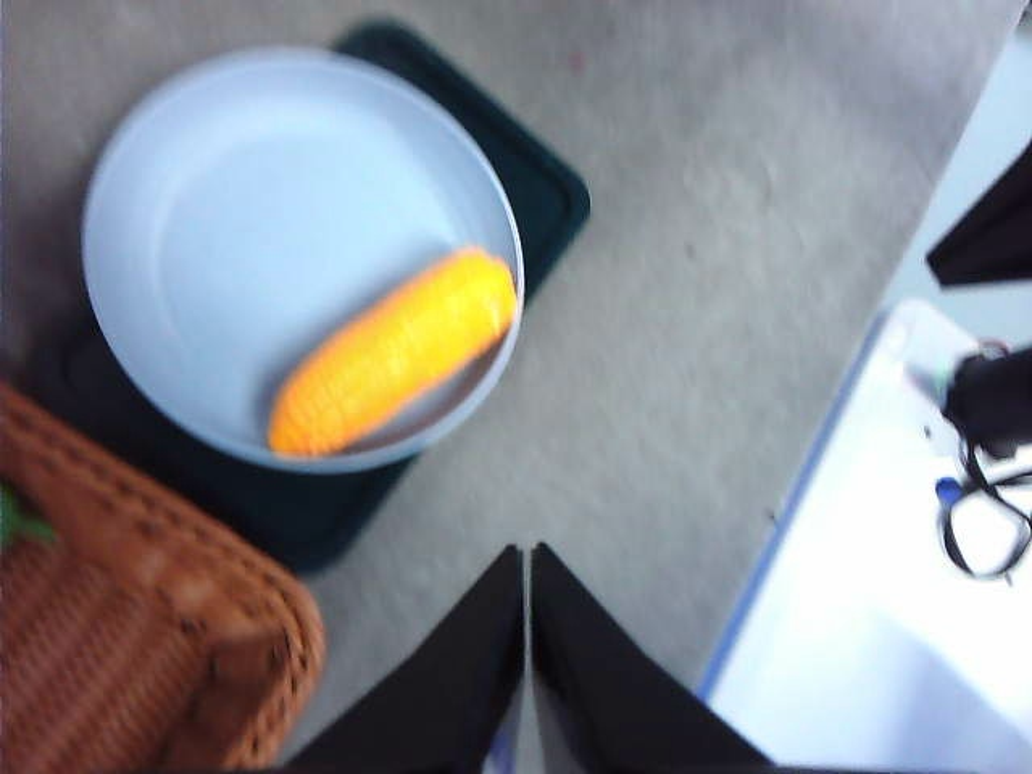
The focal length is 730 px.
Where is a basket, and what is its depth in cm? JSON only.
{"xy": [145, 645], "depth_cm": 31.7}
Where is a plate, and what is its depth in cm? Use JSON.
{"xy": [242, 195], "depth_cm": 37.9}
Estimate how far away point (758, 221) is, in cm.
48.0
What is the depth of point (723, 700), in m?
0.40
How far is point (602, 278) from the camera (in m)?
0.44
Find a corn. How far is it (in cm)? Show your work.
Location: (395, 352)
Edge pixels: (268, 446), (508, 271)
Apparent size = √((508 - 268)² + (446 - 271)²) = 297 px
Physical size ≈ 14.3 cm
Depth = focal length · physical size / apparent size = 730 · 14.3 / 297 = 35.1 cm
